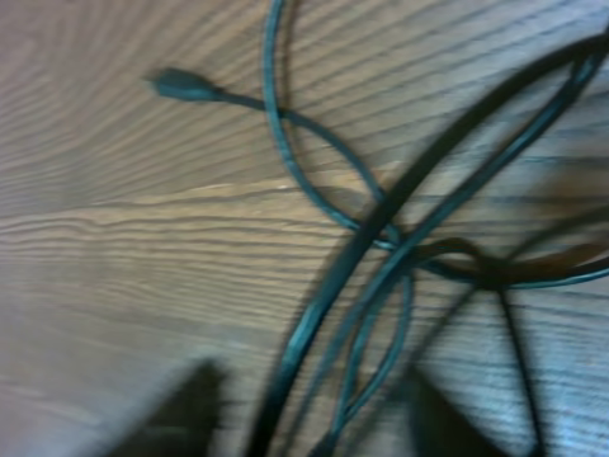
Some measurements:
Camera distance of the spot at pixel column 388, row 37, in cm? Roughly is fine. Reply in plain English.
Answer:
In camera coordinates, the spot at pixel column 388, row 37 has a depth of 15 cm.
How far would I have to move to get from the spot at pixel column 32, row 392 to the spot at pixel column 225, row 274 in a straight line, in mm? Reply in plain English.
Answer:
The real-world distance between the spot at pixel column 32, row 392 and the spot at pixel column 225, row 274 is approximately 322 mm.
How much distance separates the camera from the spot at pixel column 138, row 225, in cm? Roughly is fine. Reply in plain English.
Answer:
The spot at pixel column 138, row 225 appears at a camera distance of 25 cm.
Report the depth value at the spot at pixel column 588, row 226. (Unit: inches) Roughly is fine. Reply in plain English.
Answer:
From the viewpoint of this photo, the spot at pixel column 588, row 226 is 5 in away.
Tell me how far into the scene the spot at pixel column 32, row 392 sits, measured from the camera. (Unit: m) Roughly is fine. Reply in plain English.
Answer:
The distance between the lens and the spot at pixel column 32, row 392 is 0.41 m.
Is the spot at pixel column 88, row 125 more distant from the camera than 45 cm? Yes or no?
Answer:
no
